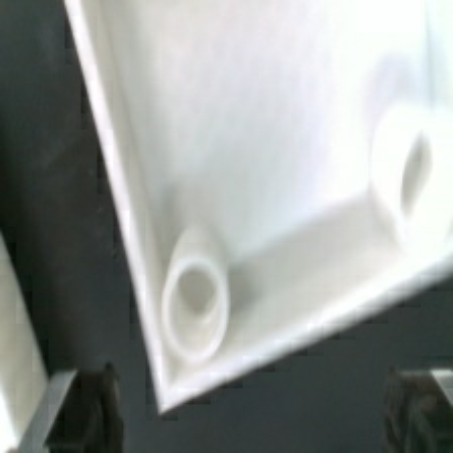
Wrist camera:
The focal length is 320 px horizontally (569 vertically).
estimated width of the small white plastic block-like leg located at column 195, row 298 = 3 cm
